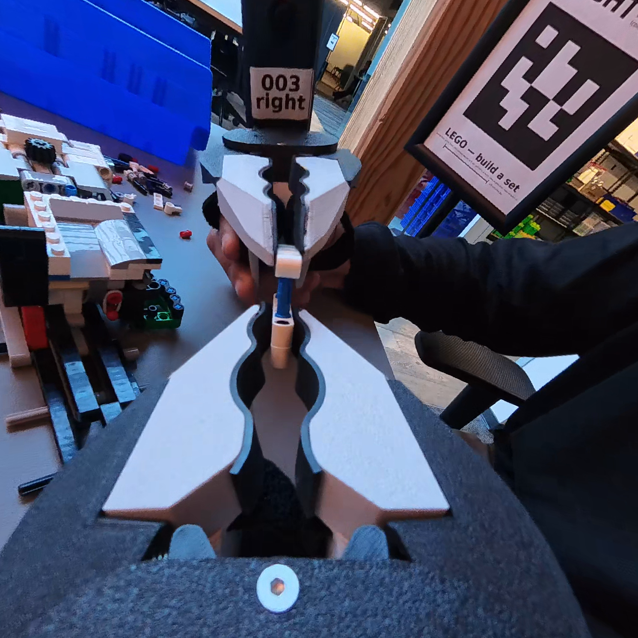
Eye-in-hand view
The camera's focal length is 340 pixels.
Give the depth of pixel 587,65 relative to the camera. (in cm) About 55.6 cm
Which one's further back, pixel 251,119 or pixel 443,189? Pixel 443,189
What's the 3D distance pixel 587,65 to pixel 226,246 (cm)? About 63.7 cm
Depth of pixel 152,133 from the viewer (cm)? About 37.8 cm
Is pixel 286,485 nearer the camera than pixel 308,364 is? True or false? False
